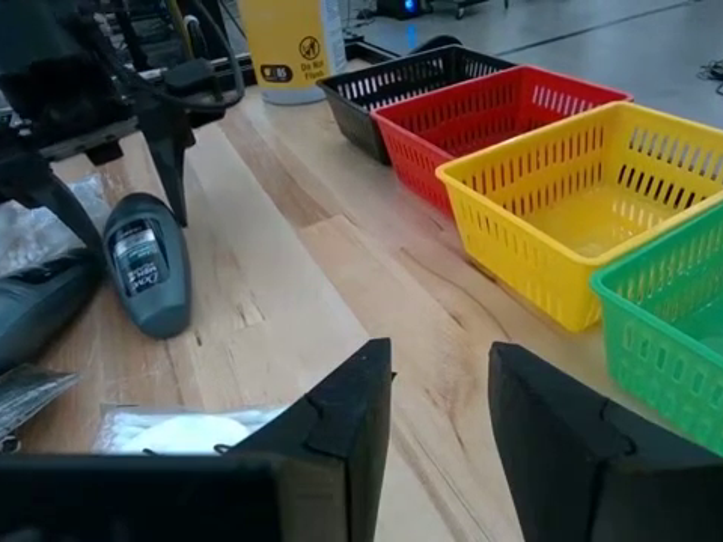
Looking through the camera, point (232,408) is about 23.6 cm away.
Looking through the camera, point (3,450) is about 21.6 cm away.
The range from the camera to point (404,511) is 18.4 cm.
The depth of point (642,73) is 293.2 cm.
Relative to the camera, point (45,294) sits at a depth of 28.9 cm.
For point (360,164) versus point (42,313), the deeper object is point (360,164).
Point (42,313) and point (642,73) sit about 350.7 cm from each other.
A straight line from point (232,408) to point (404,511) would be 9.6 cm long.
